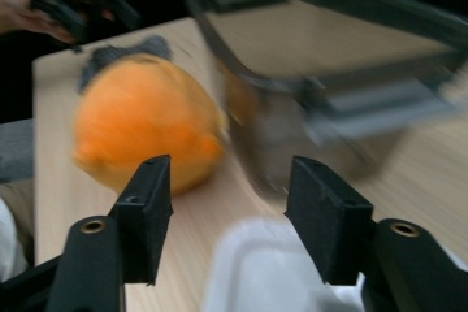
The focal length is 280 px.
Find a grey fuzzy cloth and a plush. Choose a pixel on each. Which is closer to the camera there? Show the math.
Grey fuzzy cloth: pixel (154, 46), depth ≈ 48.2 cm
Plush: pixel (150, 113), depth ≈ 20.9 cm
Depths: 20.9 < 48.2
Answer: plush
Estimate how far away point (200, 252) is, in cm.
22.3
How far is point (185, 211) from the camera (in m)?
0.255
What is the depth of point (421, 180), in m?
0.250
